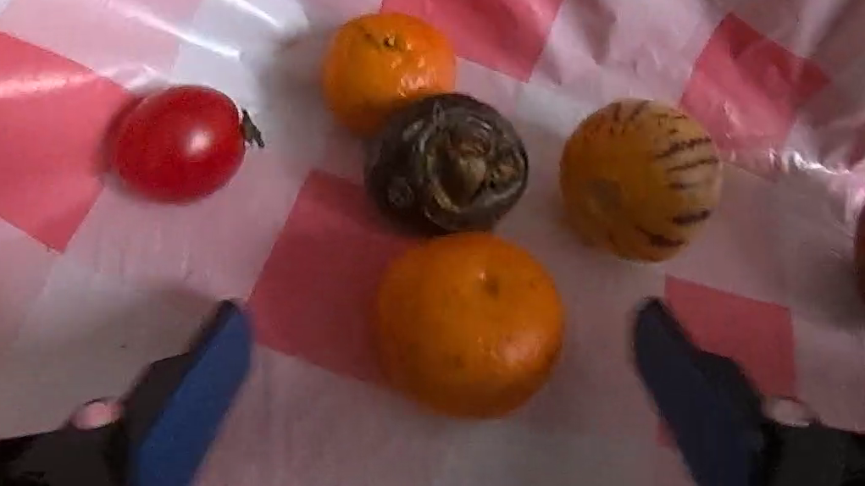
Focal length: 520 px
the spot where the dark round fruit @ (444, 162) is: what camera-relative move (left/right, up/down, forward/back) gets the orange fruit @ (468, 307) there? No need to be exact. -> Left 5 millimeters, up 29 millimeters, forward 26 millimeters
Is the orange fruit @ (468, 307) skinnier than 71 millimeters? True or false? -> True
Is the width of the dark round fruit @ (444, 162) shorter than 17 millimeters? True or false? -> False
